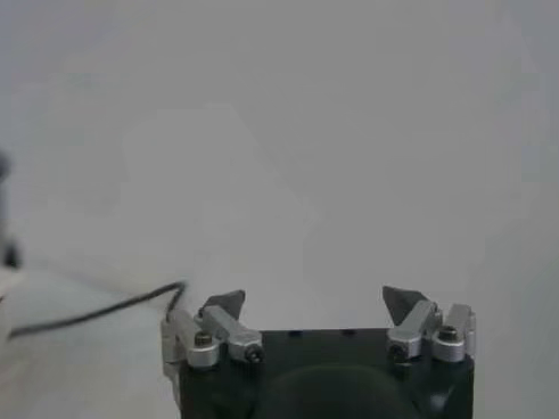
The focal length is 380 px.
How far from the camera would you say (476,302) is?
34.8 cm

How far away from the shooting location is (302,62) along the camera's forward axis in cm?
36.1

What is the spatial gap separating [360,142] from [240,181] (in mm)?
139

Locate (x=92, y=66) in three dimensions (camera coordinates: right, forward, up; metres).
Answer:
(-0.220, 0.461, 0.169)

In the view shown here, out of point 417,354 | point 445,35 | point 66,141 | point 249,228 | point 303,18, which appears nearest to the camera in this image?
point 417,354

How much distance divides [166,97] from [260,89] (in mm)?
118

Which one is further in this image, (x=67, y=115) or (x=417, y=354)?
(x=67, y=115)

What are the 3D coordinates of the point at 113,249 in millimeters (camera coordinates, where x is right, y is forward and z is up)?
(-215, 502, -53)

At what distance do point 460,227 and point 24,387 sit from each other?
17.01 inches

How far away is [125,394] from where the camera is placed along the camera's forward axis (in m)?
0.37

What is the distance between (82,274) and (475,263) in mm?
497

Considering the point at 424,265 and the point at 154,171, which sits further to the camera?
the point at 154,171

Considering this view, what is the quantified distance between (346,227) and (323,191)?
0.04m

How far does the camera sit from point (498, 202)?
0.33m

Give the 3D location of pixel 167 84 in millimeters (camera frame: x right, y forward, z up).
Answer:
(-124, 430, 139)

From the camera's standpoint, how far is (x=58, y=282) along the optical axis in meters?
0.52

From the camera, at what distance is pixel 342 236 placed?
1.275 feet

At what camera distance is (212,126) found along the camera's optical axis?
1.375 ft

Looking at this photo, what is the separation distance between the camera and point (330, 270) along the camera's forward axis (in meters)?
0.40

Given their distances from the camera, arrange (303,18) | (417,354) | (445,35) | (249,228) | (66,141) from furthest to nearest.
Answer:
(66,141) → (249,228) → (303,18) → (445,35) → (417,354)

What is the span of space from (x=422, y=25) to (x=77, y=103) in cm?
40.3

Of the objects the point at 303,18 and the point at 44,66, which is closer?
the point at 303,18

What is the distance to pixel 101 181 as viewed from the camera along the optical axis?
48.2 centimetres
